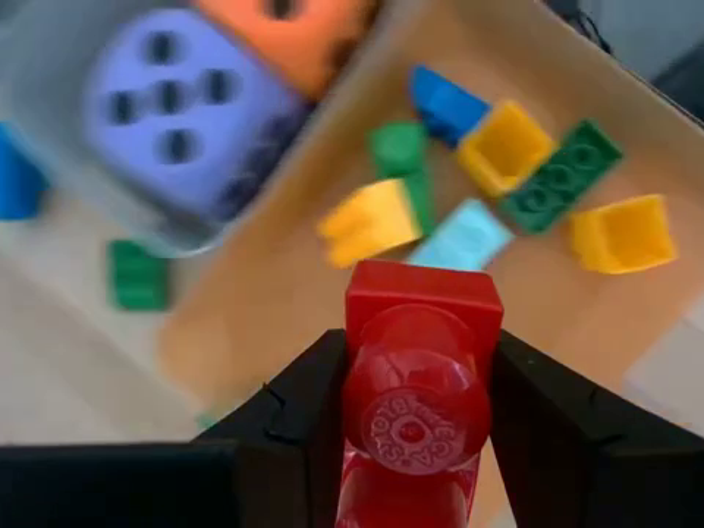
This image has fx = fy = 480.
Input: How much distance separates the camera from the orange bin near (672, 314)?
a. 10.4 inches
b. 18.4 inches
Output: a.
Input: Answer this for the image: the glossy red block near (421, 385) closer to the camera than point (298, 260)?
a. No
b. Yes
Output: b.
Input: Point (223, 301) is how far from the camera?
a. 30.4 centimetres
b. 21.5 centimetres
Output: a.
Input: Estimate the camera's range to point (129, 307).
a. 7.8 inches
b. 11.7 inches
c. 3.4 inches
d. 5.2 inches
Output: b.
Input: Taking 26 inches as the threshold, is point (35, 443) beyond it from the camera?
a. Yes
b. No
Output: b.
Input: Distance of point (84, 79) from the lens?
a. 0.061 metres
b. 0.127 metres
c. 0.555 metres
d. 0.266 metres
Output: d.
